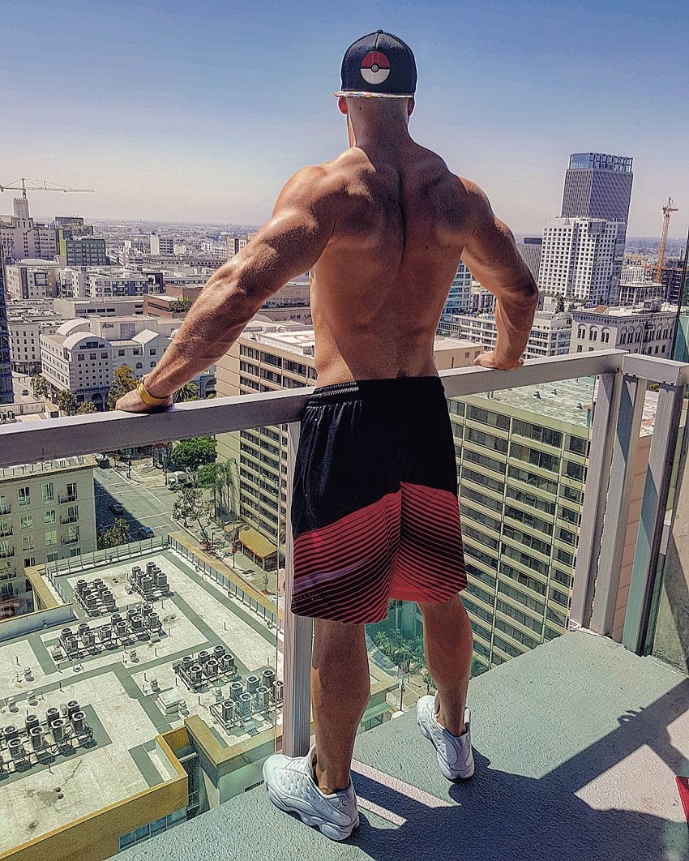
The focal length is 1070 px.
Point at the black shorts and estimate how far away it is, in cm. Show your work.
Location: (374, 500)
Edge pixels: (364, 621), (387, 379)
Span in the image = sqrt((387 - 364)^2 + (621 - 379)^2) = 243 px
Physical span: about 55.3 cm
Distance from the camera = focal length * physical span / span in the image = 1070 * 55.3 / 243 = 243.5 cm
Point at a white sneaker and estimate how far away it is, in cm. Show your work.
Location: (309, 796)
Edge pixels: (265, 760), (353, 828)
Span in the image = sqrt((353 - 265)^2 + (828 - 760)^2) = 111 px
Physical span: about 27.2 cm
Distance from the camera = focal length * physical span / span in the image = 1070 * 27.2 / 111 = 262.2 cm
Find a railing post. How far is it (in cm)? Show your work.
Location: (295, 634)
Edge pixels: (290, 425), (298, 755)
Span in the image = sqrt((298 - 290)^2 + (755 - 425)^2) = 330 px
Physical span: about 86.4 cm
Distance from the camera = focal length * physical span / span in the image = 1070 * 86.4 / 330 = 280.1 cm
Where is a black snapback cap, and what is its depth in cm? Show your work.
Location: (378, 68)
Edge pixels: (342, 70), (415, 66)
Span in the image = sqrt((415 - 342)^2 + (70 - 66)^2) = 73 px
Physical span: about 16.1 cm
Distance from the camera = focal length * physical span / span in the image = 1070 * 16.1 / 73 = 236.0 cm
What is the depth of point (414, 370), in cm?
244.6
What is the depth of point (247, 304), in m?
2.25
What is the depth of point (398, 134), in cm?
237.1
